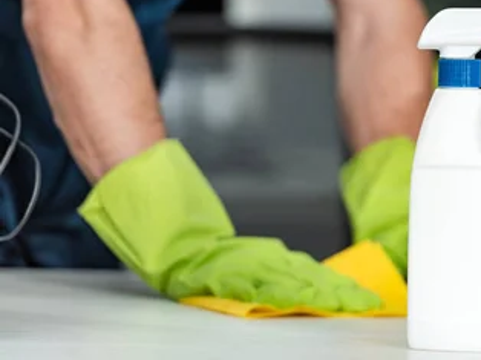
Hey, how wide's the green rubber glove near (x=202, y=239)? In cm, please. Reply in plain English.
The span of the green rubber glove near (x=202, y=239) from edge to edge is 10 centimetres.
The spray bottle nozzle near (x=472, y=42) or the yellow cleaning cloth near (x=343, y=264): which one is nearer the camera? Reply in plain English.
The nearer to the camera, of the spray bottle nozzle near (x=472, y=42) and the yellow cleaning cloth near (x=343, y=264), is the spray bottle nozzle.
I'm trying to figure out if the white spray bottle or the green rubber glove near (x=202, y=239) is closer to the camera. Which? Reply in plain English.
Comparing the white spray bottle with the green rubber glove near (x=202, y=239), the nearer to the camera is the white spray bottle.
